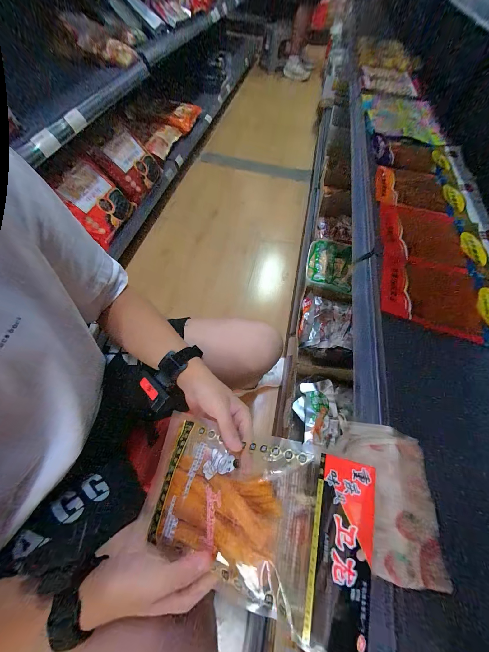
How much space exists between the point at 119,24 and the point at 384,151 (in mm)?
1169

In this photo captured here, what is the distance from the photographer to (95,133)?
878 mm

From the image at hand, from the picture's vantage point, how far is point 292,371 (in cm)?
62.0

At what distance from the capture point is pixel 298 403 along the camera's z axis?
623mm

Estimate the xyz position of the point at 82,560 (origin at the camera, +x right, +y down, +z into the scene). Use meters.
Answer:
(-0.182, 0.264, 0.263)

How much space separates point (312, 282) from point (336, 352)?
0.260 meters

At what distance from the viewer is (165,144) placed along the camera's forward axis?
117.9 centimetres

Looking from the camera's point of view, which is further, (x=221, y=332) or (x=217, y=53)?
(x=217, y=53)

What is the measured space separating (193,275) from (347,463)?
4.591 feet

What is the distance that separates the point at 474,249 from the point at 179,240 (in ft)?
4.224

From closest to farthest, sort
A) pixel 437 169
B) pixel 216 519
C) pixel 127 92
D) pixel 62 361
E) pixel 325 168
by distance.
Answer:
pixel 216 519
pixel 62 361
pixel 437 169
pixel 127 92
pixel 325 168

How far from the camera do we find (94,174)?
881 millimetres

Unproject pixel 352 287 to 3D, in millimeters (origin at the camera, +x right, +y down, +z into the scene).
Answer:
(364, -130, 783)

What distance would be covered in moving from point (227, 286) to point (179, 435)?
124.1 centimetres

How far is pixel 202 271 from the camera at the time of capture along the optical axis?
1.478 m

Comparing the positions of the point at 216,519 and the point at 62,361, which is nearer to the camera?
the point at 216,519

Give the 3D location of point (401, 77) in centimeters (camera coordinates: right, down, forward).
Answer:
(64.7, -102.3, 95.9)

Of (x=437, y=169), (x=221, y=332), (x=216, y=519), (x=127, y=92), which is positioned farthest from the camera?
(x=127, y=92)

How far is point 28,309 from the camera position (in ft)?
0.710

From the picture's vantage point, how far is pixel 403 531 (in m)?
0.246

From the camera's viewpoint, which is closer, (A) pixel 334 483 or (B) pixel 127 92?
(A) pixel 334 483

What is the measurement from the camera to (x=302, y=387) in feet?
2.089

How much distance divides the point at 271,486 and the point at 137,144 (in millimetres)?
1302
